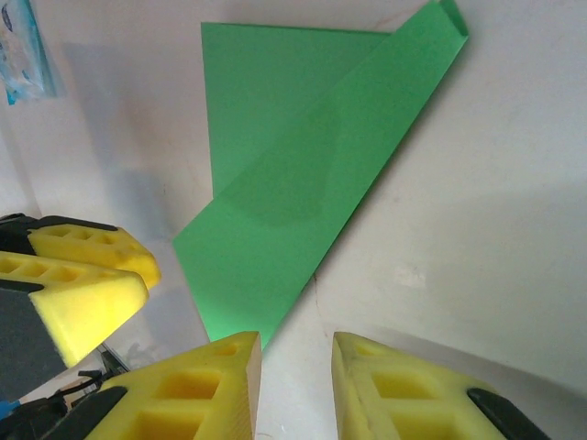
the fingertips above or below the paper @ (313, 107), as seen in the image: below
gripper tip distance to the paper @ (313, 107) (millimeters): 68
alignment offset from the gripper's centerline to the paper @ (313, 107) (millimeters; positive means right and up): 5, 54
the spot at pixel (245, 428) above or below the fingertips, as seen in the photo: below
